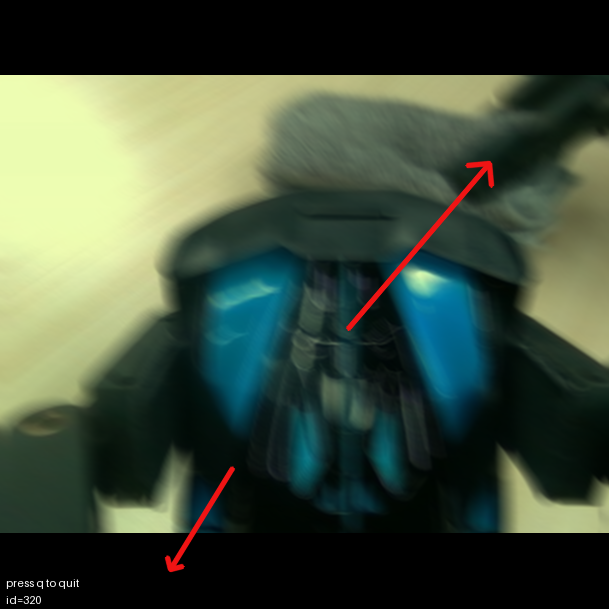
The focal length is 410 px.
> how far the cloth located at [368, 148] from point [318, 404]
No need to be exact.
18cm.
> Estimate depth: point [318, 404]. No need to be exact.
8cm.
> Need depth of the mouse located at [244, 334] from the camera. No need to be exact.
8cm.
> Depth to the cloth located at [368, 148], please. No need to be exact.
22cm.
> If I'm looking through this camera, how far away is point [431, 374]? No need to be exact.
7cm.
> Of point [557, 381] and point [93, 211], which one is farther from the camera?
Point [93, 211].
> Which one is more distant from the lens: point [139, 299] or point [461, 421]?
Point [139, 299].
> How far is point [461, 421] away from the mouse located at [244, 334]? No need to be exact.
4cm.
